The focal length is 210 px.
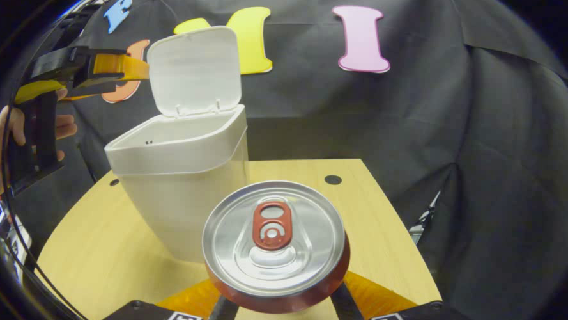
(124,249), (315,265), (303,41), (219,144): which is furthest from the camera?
(303,41)

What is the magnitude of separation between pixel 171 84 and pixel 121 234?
0.458m

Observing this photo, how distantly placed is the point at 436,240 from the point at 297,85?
3.275ft

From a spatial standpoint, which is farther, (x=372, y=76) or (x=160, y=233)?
(x=372, y=76)

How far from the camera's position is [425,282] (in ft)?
0.836

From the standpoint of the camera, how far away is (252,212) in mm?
104

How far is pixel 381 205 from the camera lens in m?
0.498

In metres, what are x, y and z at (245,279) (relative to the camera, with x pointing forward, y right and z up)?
(0.076, -0.018, -0.060)

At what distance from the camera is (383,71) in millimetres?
522

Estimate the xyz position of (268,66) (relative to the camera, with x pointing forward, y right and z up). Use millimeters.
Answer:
(592, -50, 341)

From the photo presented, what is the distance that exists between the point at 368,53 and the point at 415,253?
0.628m

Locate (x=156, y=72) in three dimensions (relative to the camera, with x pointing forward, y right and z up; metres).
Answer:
(0.313, -0.254, 0.209)

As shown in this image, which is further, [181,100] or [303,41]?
[303,41]

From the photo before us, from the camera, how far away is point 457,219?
0.578 metres

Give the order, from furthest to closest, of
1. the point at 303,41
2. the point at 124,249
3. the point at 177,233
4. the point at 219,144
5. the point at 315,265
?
1. the point at 303,41
2. the point at 124,249
3. the point at 177,233
4. the point at 219,144
5. the point at 315,265

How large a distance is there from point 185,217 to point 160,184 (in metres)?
0.076

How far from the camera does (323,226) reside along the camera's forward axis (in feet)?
0.308

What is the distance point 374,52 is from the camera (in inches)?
19.68

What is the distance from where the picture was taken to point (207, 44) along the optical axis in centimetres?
30.2

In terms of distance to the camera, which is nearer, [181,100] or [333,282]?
[333,282]

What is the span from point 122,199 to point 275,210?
716 mm

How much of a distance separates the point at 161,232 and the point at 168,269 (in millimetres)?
114

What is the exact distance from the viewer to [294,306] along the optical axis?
7.1 cm
